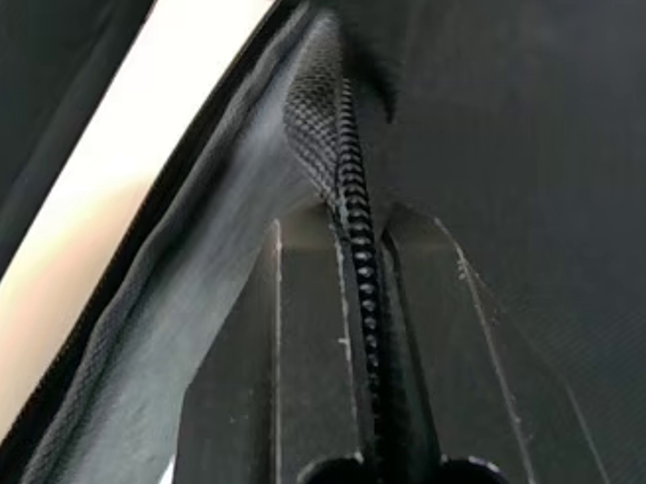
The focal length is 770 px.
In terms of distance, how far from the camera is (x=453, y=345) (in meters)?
0.069

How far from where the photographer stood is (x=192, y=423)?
2.51 inches

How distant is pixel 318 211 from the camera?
0.271 ft

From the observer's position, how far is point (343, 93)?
0.291ft

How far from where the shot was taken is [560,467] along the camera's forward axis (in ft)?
0.206

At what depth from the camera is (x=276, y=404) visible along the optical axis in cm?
6.3

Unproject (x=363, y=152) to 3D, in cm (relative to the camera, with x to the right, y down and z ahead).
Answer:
(0.4, -1.0, 8.7)

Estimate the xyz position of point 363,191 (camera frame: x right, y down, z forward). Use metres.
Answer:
(0.004, -0.005, 0.083)

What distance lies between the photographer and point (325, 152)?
8.7 centimetres

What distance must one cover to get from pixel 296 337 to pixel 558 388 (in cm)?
2.3

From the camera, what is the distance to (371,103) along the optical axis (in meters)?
0.093

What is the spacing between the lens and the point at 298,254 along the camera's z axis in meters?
0.075

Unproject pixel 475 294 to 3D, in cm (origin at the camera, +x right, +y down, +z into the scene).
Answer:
(1.4, 0.5, 7.5)
